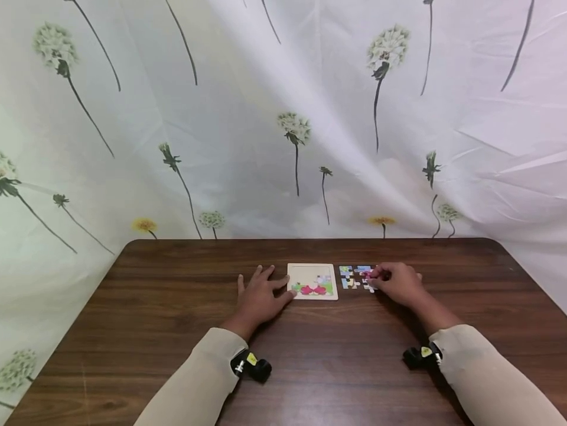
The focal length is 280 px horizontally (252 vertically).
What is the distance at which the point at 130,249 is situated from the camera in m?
0.767

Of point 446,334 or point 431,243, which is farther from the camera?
point 431,243

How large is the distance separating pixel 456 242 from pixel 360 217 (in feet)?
0.875

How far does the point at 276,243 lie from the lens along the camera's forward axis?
783 mm

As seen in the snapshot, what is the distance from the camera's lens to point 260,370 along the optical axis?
0.465 m

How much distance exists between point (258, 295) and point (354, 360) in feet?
0.697

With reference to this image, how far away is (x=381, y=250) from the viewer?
742 millimetres

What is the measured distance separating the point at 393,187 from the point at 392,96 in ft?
0.743

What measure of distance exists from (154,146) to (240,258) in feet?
1.153

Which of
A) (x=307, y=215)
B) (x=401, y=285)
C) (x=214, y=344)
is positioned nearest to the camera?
(x=214, y=344)

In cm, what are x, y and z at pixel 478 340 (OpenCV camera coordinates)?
(29.5, 21.5, 44.4)

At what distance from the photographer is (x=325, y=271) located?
67.2cm

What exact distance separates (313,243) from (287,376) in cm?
37.2

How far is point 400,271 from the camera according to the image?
582 millimetres

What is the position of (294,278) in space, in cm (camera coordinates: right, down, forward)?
(2.6, 16.8, 65.4)

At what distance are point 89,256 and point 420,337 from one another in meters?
0.705

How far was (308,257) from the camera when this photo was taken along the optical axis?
2.346 feet

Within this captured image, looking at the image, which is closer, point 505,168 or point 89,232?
point 505,168

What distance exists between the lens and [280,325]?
22.10 inches

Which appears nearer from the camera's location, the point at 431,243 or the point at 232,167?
the point at 232,167

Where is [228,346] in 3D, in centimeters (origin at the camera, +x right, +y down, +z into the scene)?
(-8.8, 23.7, 45.1)

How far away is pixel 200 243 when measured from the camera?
79.1 cm

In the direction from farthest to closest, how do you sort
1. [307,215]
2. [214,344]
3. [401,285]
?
[307,215]
[401,285]
[214,344]
